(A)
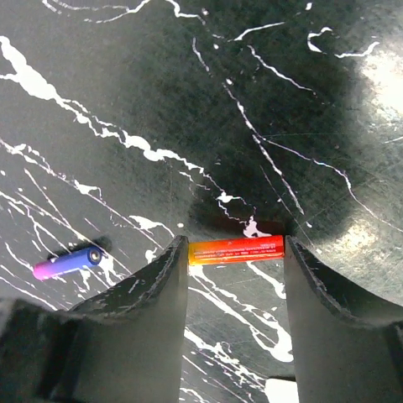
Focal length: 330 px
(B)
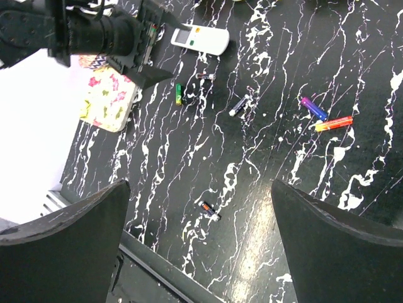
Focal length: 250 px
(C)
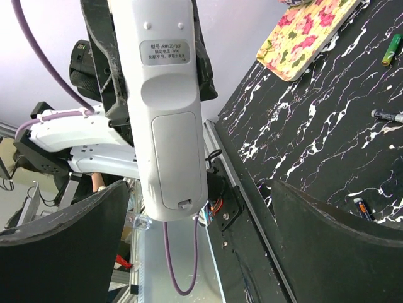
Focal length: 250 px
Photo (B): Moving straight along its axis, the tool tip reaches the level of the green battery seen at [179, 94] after 326 mm.
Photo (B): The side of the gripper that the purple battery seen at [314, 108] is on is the right.
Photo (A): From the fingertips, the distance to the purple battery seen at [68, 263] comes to 96 mm.
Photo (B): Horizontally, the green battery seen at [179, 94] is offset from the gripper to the left.
